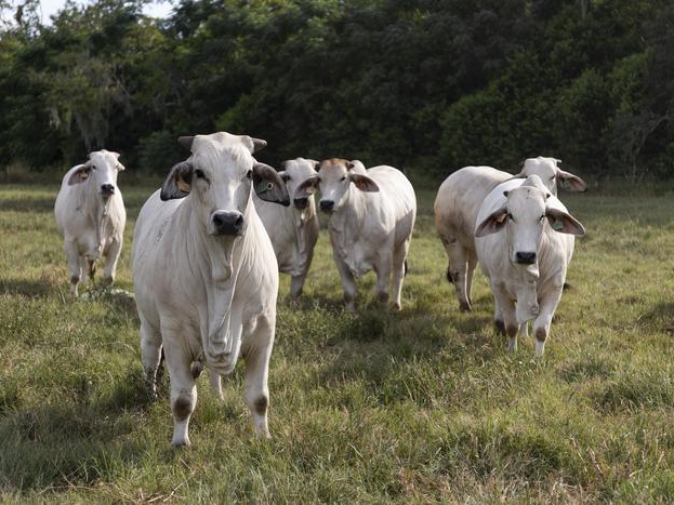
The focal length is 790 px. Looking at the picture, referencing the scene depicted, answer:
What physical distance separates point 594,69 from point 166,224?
25.7 metres

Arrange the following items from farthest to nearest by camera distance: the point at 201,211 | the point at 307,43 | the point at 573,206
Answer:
the point at 307,43 > the point at 573,206 > the point at 201,211

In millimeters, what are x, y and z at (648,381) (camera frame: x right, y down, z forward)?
(1902, 786, 4825)

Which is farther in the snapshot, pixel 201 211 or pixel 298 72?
pixel 298 72

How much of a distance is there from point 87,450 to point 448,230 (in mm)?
6035

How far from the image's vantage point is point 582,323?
23.8 feet

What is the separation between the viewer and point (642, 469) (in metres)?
3.56

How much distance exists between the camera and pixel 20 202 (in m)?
21.0

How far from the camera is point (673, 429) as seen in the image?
4.08 meters

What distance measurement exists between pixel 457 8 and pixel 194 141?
94.5ft

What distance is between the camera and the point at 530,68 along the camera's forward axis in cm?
2895

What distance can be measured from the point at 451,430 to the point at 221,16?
36.6 m

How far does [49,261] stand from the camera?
1113 cm

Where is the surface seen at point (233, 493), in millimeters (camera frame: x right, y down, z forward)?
(-460, 1068, 3472)

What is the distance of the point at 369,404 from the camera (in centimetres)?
482

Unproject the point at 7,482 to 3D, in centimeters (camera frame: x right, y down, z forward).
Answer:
(-155, 109, 368)

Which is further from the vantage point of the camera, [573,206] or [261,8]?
[261,8]

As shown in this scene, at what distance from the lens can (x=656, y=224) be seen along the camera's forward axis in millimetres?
13997

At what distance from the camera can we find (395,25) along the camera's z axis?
105ft

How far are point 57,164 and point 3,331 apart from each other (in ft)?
128

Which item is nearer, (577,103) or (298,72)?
(577,103)

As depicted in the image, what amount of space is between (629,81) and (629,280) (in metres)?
18.1

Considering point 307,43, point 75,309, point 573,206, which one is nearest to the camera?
point 75,309
